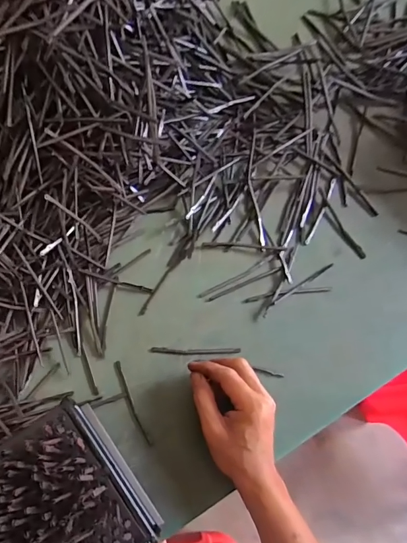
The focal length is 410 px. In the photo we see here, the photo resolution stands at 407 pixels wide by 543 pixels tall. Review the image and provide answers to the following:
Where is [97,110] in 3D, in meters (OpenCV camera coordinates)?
(-0.114, -0.158, 0.453)

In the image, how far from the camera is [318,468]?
994 millimetres

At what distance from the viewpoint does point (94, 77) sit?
432 millimetres

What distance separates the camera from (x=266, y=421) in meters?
0.366

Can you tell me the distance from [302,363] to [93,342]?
9.04 inches

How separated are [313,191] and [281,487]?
34.2 centimetres

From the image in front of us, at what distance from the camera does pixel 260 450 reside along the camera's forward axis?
1.186 ft

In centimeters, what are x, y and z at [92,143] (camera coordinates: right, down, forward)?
(-12.6, -13.1, 46.8)

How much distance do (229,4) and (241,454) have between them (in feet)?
1.890

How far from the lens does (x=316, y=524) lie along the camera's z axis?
0.957 m

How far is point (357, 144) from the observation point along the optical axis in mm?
572

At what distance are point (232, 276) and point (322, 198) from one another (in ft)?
0.472

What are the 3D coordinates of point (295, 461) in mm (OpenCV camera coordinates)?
(230, 488, 993)

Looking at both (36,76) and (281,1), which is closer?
(36,76)

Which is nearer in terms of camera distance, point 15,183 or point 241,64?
point 15,183

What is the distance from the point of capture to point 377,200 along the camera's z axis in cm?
54.7

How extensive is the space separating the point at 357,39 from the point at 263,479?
0.558m

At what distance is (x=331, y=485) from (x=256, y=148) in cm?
84.4

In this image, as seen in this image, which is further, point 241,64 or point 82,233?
point 241,64

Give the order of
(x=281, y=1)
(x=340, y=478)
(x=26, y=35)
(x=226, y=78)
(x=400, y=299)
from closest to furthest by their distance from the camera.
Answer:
(x=26, y=35), (x=400, y=299), (x=226, y=78), (x=281, y=1), (x=340, y=478)

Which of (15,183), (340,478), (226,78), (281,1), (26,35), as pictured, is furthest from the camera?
(340,478)

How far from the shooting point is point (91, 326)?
43.5 cm

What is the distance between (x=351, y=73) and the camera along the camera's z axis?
0.612 meters
